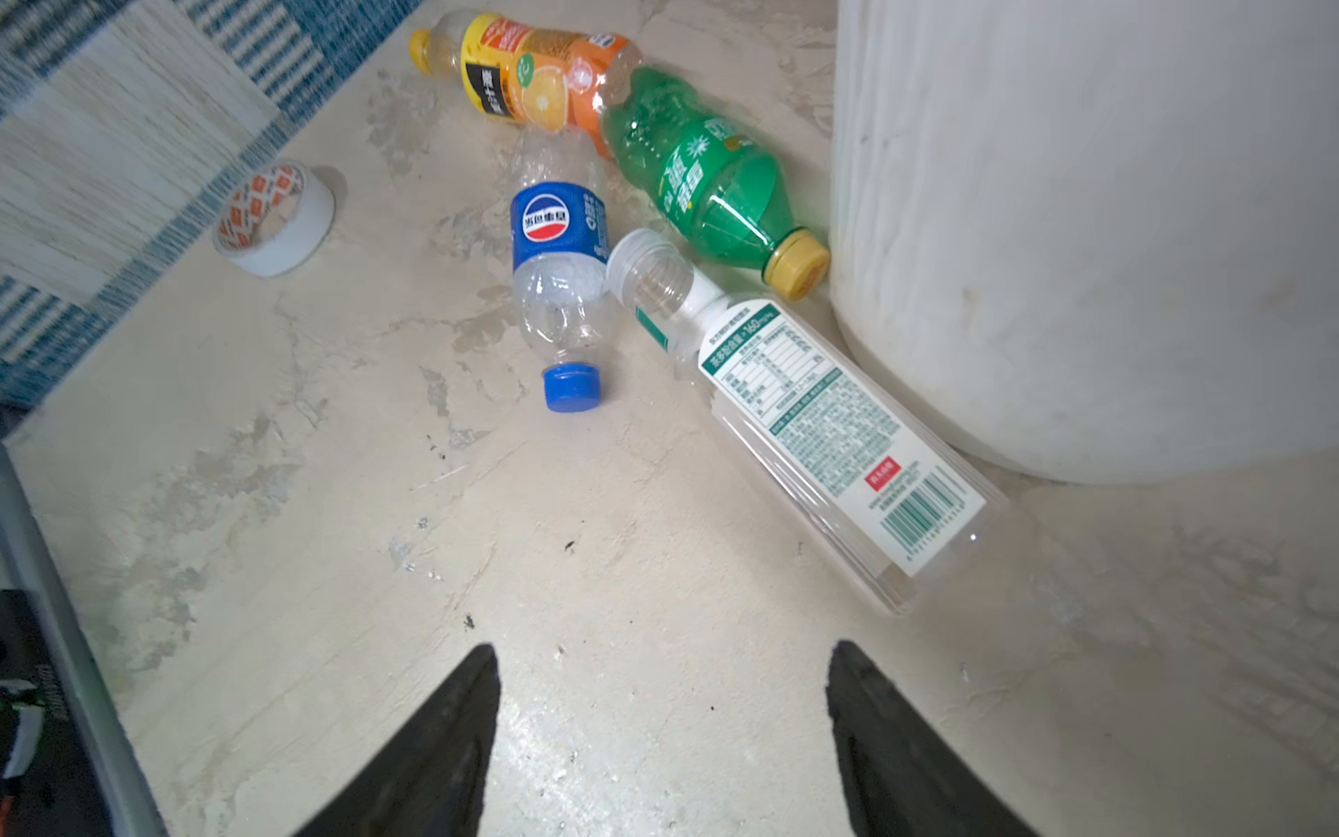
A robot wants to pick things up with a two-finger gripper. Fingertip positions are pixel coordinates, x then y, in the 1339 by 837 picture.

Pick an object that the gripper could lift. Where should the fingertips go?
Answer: [[545, 418], [620, 380]]

